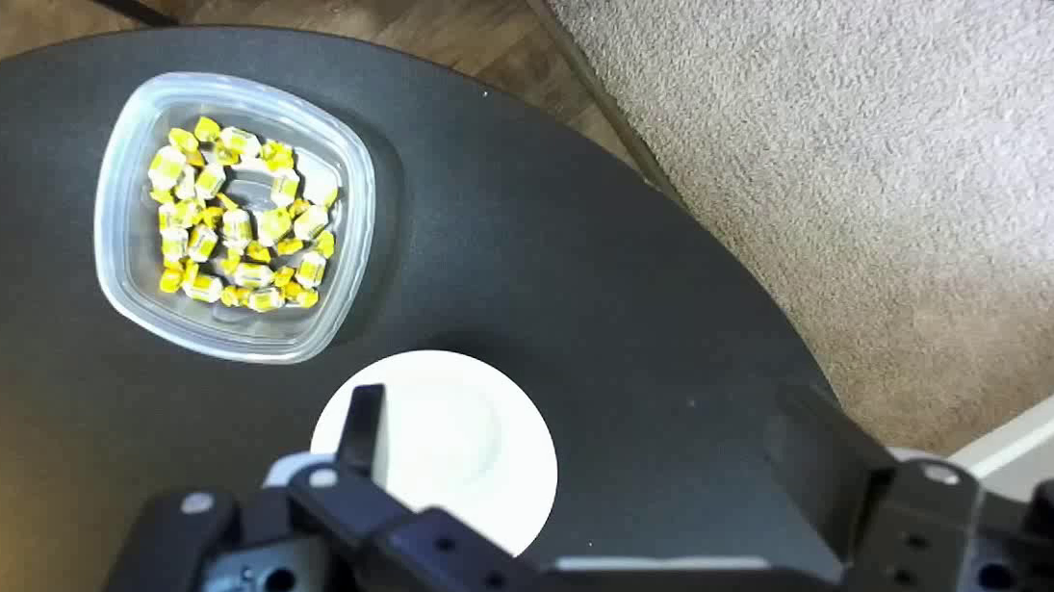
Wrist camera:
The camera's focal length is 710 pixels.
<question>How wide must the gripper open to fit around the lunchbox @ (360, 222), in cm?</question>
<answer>The width of the lunchbox @ (360, 222) is 18.8cm.</answer>
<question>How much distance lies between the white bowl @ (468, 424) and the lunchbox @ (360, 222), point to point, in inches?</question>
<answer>A string stretched from the white bowl @ (468, 424) to the lunchbox @ (360, 222) would measure 6.4in.</answer>
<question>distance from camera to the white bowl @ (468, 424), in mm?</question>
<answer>Looking through the camera, the white bowl @ (468, 424) is about 508mm away.</answer>
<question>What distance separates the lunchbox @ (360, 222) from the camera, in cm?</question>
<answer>The lunchbox @ (360, 222) is at a depth of 44.4cm.</answer>
